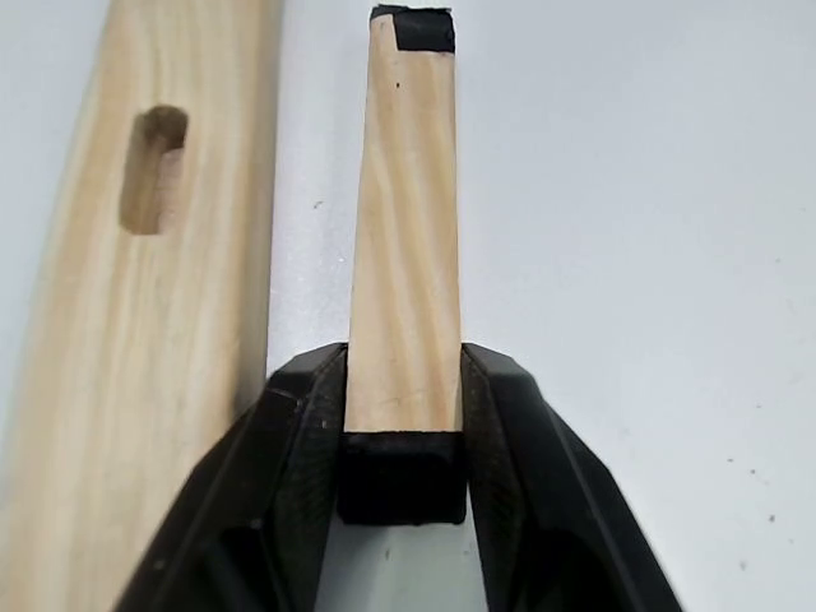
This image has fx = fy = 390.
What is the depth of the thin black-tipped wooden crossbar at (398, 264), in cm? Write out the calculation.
Real span ≈ 2.5 cm
Edge pixels: (355, 264), (458, 264)
Apparent span = 458 - 355 = 103 px
Depth = focal length · real span / apparent span = 390 · 2.5 / 103 = 9.5 cm
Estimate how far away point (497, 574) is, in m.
0.06
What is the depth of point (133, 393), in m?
0.07
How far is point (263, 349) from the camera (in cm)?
9.3
